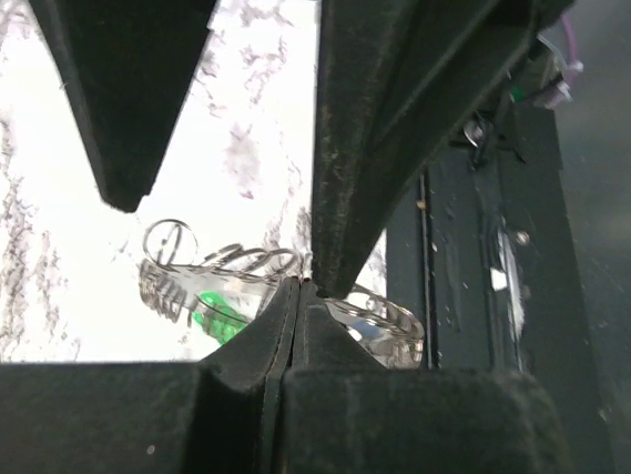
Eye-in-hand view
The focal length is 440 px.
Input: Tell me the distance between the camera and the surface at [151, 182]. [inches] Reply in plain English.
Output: The distance between the lens and the surface at [151, 182] is 5.3 in.
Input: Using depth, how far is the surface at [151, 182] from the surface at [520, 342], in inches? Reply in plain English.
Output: From the surface at [151, 182] to the surface at [520, 342] it is 11.4 in.
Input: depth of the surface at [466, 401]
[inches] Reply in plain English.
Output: Relative to the camera, the surface at [466, 401] sits at a depth of 1.2 in.
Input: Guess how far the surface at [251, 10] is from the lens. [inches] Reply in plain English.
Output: The distance from the camera to the surface at [251, 10] comes out to 15.7 in.
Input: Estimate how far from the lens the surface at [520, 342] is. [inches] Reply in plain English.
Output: The surface at [520, 342] has a depth from the camera of 12.6 in.
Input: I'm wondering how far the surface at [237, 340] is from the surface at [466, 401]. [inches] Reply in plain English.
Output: Measured point to point, the surface at [466, 401] and the surface at [237, 340] are 2.6 in apart.
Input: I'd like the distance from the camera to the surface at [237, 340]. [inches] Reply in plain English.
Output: The surface at [237, 340] is at a depth of 3.6 in.
